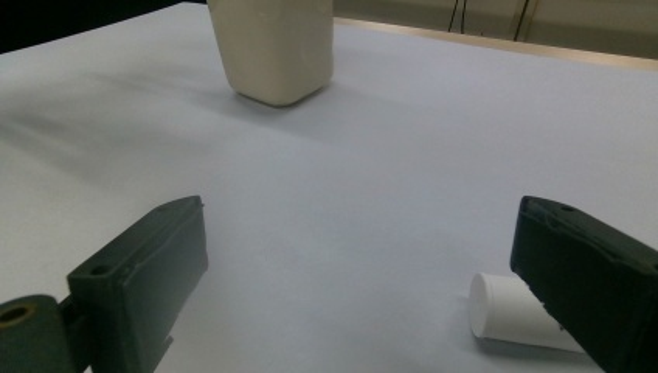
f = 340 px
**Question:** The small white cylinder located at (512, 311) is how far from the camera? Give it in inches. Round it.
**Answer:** 5 in

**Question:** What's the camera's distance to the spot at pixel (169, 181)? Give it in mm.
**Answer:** 224 mm

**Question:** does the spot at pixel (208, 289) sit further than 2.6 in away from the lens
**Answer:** yes

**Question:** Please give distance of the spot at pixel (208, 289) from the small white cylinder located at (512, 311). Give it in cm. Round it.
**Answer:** 13 cm

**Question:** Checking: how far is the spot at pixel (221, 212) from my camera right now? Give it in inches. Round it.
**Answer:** 8 in

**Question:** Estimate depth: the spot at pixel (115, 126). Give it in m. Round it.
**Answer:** 0.28 m

